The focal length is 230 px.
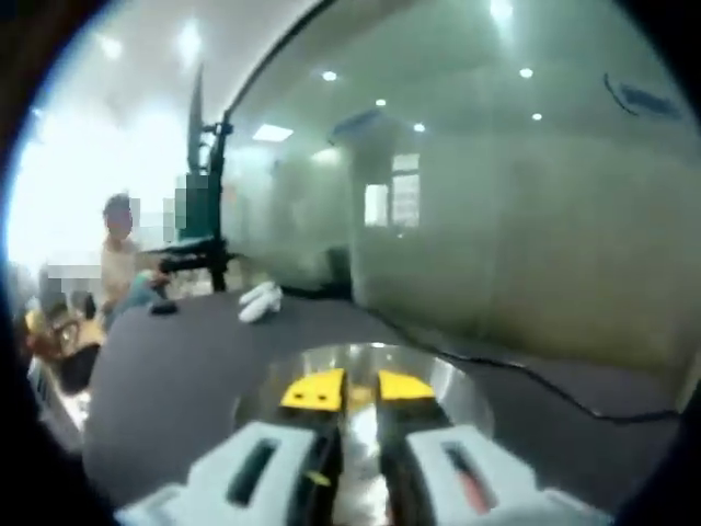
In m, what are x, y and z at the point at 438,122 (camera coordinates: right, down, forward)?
(0.179, -0.328, 0.432)

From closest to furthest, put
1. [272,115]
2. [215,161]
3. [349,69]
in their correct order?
[349,69]
[215,161]
[272,115]

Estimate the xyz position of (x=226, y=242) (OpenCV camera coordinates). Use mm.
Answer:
(-563, -94, 845)

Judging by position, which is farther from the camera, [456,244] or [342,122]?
[342,122]

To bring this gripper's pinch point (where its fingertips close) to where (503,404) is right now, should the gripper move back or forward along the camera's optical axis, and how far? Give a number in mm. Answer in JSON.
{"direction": "forward", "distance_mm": 94}

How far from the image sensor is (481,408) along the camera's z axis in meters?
0.14

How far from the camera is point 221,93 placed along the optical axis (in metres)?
1.62

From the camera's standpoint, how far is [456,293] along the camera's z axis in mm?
479

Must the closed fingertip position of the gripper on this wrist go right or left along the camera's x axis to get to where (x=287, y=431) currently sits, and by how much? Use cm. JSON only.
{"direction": "left", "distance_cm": 3.3}

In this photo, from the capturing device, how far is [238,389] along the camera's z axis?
0.860ft

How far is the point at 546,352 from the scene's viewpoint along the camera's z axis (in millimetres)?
330

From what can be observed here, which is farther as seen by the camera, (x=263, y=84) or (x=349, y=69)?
(x=263, y=84)

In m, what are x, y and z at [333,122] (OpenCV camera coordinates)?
(-0.093, -0.489, 0.675)

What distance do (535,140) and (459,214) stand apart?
23.6 centimetres

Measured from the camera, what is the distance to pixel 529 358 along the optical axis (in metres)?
0.31

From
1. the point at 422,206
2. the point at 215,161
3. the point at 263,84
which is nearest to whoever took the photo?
the point at 422,206

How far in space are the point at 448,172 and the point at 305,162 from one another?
586 millimetres

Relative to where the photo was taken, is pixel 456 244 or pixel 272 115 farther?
pixel 272 115

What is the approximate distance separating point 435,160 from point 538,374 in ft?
1.56

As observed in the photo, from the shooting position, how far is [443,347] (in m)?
0.40

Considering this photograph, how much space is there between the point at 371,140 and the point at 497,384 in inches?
24.97

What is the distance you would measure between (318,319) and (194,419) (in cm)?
37.5

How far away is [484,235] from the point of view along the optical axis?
0.41 meters

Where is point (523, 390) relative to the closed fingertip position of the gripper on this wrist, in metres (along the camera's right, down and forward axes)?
(0.227, 0.129, 0.110)

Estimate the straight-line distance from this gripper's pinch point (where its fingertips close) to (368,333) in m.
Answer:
0.36

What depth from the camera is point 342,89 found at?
62.1 centimetres

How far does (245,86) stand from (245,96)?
201mm
